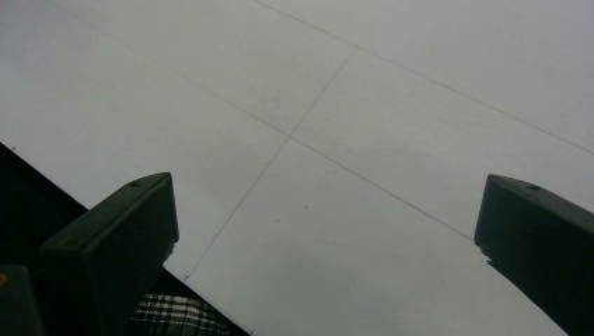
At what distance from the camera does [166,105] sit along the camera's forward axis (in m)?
0.218

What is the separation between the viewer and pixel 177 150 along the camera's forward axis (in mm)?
204

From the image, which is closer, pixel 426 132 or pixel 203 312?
pixel 203 312

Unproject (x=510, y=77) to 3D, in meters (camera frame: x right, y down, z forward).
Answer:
(0.155, -0.065, 0.219)

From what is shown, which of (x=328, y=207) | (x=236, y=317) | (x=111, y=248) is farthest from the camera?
(x=328, y=207)

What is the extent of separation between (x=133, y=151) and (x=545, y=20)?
1.068ft

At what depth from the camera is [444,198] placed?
0.614ft

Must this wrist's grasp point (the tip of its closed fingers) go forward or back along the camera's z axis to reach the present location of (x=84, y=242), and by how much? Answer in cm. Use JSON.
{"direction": "back", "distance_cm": 5.7}

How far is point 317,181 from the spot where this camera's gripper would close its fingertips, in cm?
8.1

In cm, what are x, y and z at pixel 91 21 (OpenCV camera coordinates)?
(-17.0, -12.1, 25.1)

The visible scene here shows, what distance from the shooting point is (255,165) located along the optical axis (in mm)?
199

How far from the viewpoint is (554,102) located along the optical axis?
0.689 feet

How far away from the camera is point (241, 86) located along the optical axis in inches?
8.75

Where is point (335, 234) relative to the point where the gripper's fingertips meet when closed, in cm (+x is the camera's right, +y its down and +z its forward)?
(1.4, 3.3, 6.9)

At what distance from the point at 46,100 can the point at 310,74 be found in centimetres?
19.5

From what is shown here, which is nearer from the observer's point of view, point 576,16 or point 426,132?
point 426,132

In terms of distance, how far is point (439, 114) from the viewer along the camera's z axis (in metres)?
0.209

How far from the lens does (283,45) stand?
23.5 cm

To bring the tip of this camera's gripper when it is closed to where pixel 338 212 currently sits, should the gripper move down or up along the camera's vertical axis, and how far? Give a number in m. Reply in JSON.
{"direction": "down", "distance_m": 0.021}

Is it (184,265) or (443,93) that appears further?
(443,93)

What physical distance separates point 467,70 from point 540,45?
2.50 inches

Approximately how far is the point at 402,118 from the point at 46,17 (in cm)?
30.0

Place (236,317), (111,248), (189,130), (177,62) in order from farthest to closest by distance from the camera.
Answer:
(177,62)
(189,130)
(236,317)
(111,248)

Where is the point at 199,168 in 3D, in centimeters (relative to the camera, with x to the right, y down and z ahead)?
(-6.3, 0.1, 19.9)

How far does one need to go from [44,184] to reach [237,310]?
0.501 ft

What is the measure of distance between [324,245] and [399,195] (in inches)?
2.23

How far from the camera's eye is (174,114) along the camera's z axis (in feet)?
0.705
